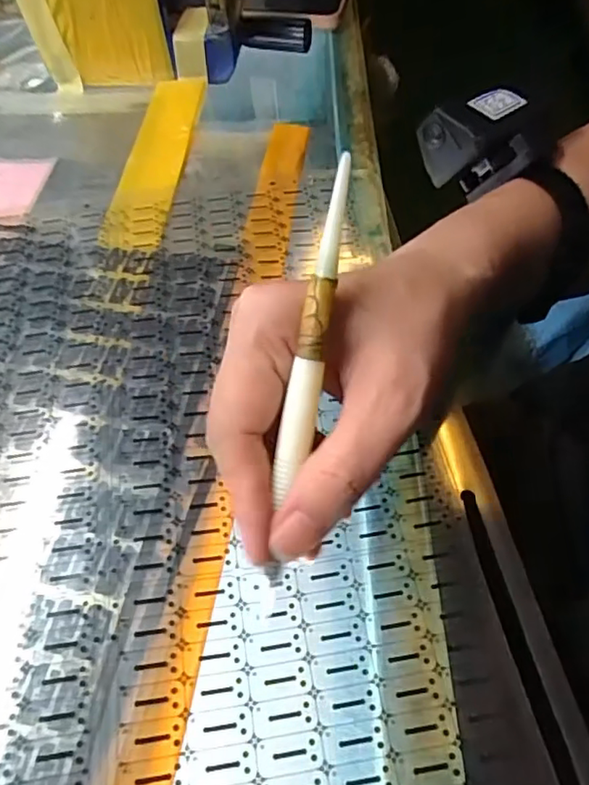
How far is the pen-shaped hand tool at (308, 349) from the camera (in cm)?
17.7
